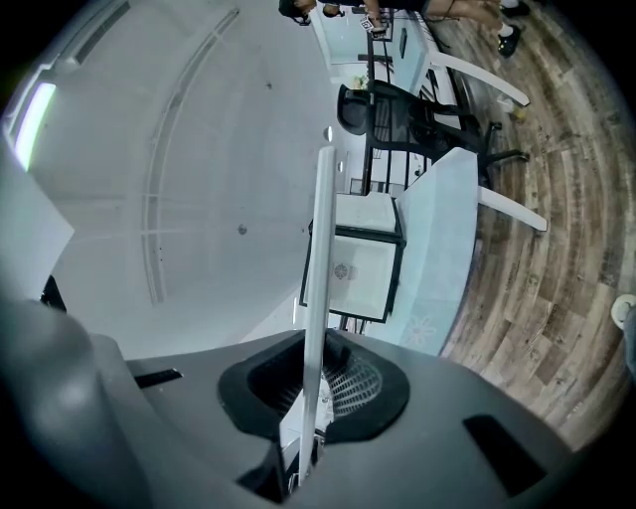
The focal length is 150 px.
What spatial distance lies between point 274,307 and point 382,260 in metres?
2.26

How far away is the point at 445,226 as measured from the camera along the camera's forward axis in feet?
1.30

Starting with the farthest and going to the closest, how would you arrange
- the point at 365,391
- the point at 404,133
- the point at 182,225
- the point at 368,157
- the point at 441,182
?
the point at 182,225
the point at 368,157
the point at 404,133
the point at 441,182
the point at 365,391

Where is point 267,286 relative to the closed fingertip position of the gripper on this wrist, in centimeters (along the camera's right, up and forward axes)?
(-98.3, -56.7, 266.7)

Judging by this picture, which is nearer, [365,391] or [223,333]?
[365,391]

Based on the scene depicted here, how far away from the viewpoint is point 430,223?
1.366 feet

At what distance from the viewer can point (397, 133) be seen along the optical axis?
0.57 metres

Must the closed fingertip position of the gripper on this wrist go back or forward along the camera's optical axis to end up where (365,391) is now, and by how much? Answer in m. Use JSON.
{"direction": "back", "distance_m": 0.046}

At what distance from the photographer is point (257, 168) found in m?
2.42

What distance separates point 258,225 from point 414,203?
2.52 m

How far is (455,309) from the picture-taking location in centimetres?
41.8

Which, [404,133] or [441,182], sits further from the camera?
[404,133]

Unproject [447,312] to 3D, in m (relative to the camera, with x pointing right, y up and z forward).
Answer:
(0.466, -0.211, 0.428)

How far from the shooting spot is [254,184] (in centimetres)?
239.6

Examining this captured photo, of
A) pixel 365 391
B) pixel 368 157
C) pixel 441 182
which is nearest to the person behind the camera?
pixel 365 391

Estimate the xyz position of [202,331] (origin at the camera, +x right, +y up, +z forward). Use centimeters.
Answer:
(-129.3, -85.1, 130.6)

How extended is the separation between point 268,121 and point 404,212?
3.37m

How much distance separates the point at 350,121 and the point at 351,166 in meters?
4.83

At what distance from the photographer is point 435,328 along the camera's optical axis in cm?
44.7

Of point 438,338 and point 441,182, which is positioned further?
point 438,338

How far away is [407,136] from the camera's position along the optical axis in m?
0.57

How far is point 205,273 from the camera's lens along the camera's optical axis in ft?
5.49

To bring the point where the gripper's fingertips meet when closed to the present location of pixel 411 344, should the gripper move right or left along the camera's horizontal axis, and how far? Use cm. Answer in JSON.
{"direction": "right", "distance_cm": 36.6}

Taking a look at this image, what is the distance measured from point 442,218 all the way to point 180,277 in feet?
7.39

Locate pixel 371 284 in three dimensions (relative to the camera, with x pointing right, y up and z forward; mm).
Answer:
(312, -182, 868)

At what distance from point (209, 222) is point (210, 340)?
144.2cm

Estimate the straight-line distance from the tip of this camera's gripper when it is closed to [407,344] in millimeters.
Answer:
592
